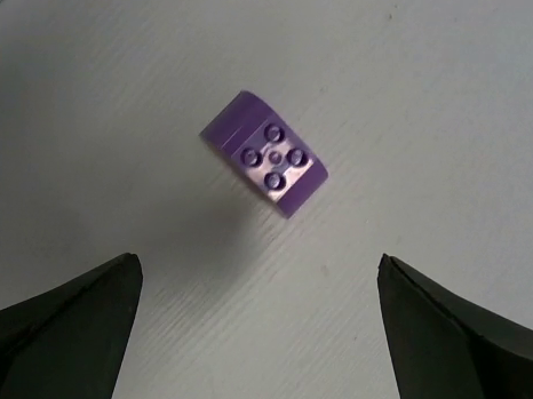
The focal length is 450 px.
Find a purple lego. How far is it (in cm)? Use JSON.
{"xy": [247, 134], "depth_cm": 21.5}
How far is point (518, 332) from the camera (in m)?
0.086
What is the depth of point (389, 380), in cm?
27.4
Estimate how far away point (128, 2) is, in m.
0.208
